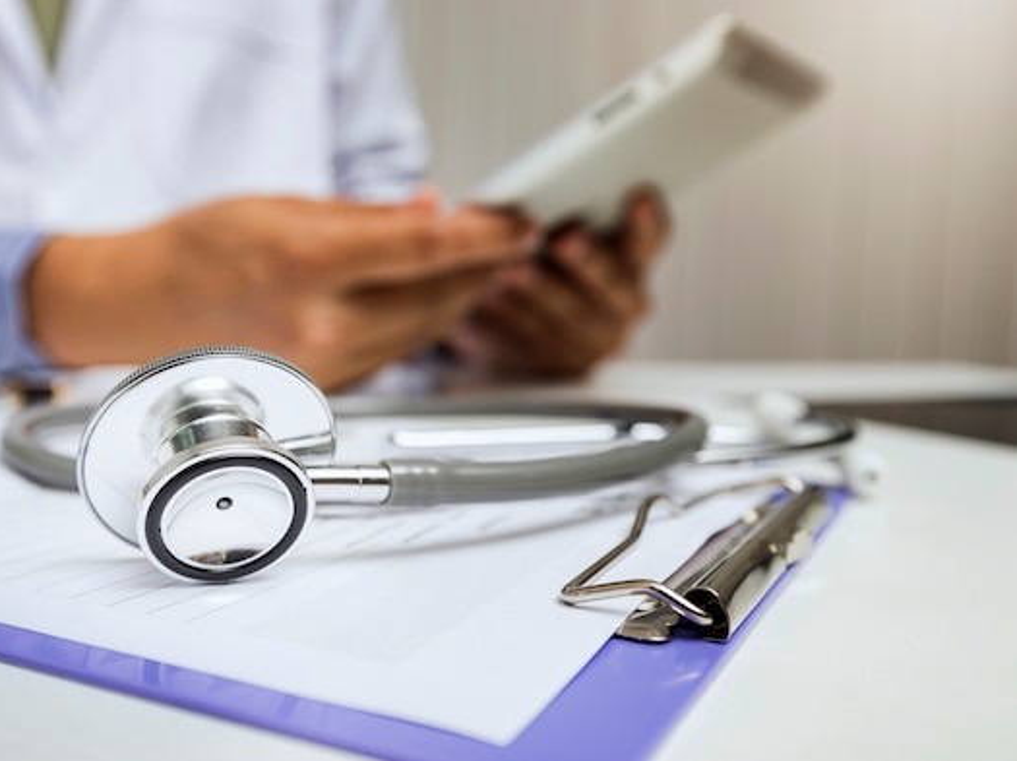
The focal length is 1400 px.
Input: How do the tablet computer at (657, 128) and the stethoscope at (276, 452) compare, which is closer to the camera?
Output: The closer one is the stethoscope.
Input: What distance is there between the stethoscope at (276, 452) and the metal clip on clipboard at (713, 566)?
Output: Best guess: 9.8 centimetres.
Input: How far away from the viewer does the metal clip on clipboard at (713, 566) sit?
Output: Approximately 30.3 centimetres.
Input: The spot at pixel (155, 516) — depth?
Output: 28.8 centimetres.
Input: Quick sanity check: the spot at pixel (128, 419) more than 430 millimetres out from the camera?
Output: no
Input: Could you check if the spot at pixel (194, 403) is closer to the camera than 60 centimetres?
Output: yes
